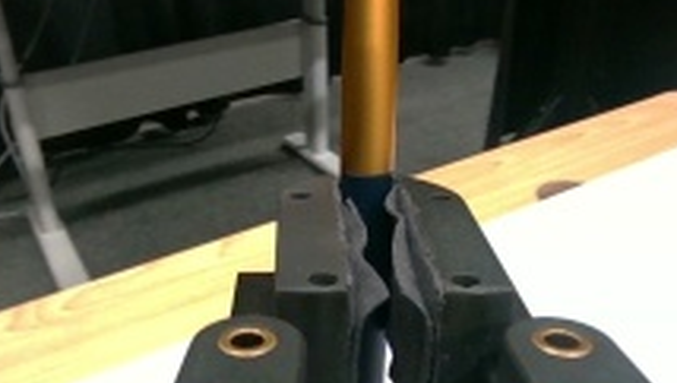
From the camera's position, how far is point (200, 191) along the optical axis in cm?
184.1

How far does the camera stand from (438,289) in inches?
3.23

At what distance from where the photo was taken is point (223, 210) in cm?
175.0

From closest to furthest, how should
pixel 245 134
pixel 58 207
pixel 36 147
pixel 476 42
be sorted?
pixel 36 147
pixel 58 207
pixel 245 134
pixel 476 42

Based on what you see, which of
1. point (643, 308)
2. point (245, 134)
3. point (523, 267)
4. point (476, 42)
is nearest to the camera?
point (643, 308)

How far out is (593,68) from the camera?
151.5 cm

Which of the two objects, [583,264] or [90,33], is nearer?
[583,264]

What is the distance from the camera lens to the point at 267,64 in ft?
6.11

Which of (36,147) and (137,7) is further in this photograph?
(137,7)

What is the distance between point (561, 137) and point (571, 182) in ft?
0.26

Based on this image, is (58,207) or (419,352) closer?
(419,352)

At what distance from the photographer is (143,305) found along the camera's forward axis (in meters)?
0.36

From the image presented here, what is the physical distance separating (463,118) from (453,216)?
220.9 centimetres

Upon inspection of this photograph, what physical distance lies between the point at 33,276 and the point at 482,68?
1.84 m

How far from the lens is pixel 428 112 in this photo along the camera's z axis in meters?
2.30

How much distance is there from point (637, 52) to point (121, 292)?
133.0 cm

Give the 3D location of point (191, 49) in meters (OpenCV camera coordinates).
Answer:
(-0.368, -0.351, 1.750)

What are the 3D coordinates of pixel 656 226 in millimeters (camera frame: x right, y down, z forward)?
(183, 21, 400)

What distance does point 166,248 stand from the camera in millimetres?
1587

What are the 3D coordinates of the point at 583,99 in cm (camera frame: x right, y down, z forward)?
(53.2, -19.6, 153.5)

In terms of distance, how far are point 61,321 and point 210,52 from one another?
148.3cm

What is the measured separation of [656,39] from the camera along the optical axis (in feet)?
4.55

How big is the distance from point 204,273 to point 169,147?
1.76m
